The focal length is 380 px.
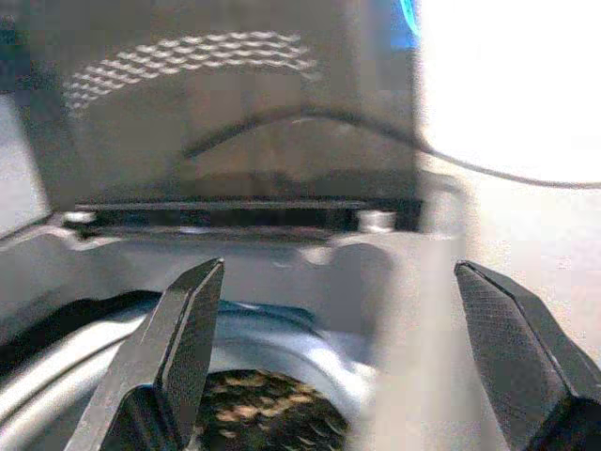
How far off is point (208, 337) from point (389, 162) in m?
0.26

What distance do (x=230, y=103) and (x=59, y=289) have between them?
305mm

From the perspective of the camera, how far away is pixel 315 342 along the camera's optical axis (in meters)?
0.42

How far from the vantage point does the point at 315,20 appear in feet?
0.90

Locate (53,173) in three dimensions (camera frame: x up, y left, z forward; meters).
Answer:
(0.054, 0.284, 0.439)

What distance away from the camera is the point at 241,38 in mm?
306

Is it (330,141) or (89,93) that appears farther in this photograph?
(89,93)

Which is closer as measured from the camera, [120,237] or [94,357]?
[120,237]

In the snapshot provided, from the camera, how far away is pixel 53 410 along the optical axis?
43.5cm

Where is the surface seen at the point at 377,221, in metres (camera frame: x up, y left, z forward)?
(-0.001, -0.056, 0.274)

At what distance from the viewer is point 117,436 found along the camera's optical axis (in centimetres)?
6.3

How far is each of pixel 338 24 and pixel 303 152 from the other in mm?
108

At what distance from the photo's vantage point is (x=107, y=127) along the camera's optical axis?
1.325ft

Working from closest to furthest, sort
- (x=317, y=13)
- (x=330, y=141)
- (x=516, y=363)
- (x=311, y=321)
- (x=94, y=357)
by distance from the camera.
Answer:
(x=516, y=363)
(x=317, y=13)
(x=330, y=141)
(x=311, y=321)
(x=94, y=357)

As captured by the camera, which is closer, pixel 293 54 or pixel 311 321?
pixel 293 54

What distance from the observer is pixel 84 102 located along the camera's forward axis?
15.65 inches

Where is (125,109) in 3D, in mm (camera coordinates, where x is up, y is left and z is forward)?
(112, 177, 385)

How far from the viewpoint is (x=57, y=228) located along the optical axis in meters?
0.43

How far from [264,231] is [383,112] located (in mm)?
139

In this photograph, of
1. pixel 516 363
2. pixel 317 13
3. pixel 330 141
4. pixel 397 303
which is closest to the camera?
pixel 516 363

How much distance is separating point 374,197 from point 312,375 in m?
0.26

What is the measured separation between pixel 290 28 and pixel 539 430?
28.6 cm

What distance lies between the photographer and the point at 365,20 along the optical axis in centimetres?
26.5
